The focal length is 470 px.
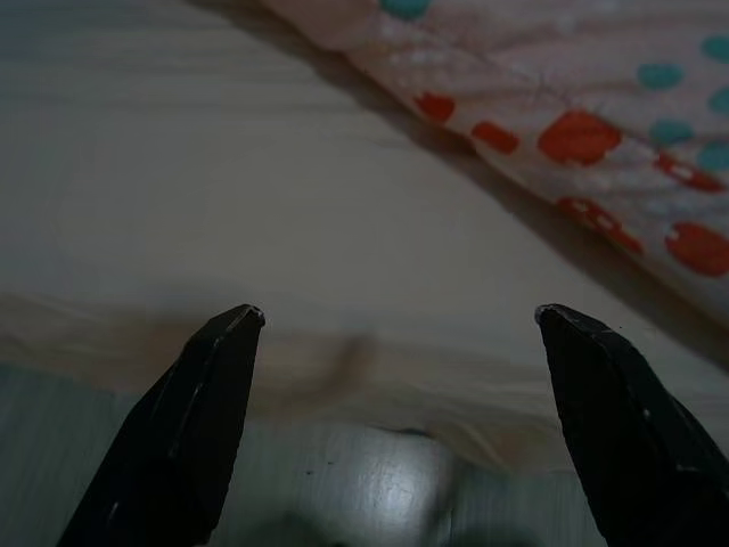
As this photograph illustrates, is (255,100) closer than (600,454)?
No

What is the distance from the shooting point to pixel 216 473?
80mm

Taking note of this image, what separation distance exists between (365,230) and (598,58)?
0.139 m

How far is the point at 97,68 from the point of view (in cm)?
32.1

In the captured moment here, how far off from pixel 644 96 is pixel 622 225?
5.6cm

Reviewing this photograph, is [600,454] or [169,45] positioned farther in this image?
[169,45]

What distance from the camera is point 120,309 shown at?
0.873 feet

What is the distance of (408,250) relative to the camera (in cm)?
26.1

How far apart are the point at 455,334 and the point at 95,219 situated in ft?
0.727

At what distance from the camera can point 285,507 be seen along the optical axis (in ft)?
1.940

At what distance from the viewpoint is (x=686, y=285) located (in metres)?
0.212

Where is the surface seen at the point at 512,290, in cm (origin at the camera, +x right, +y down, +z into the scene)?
(7.9, 1.1, 25.1)

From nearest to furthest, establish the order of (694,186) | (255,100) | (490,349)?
(694,186) < (490,349) < (255,100)

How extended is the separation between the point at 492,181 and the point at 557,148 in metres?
0.058

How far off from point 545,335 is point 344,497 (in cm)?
57.1

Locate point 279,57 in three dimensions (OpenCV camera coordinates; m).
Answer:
(-0.059, -0.144, 0.313)

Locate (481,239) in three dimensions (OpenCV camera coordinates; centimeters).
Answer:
(6.4, -1.7, 25.9)

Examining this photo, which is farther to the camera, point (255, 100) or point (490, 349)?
point (255, 100)

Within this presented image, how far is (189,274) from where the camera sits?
26.3cm

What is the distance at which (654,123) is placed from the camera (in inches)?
7.59

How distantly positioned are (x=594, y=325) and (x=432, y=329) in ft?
0.530

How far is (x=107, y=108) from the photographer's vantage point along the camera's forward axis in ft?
1.005

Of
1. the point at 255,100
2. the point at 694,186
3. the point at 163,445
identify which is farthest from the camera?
the point at 255,100
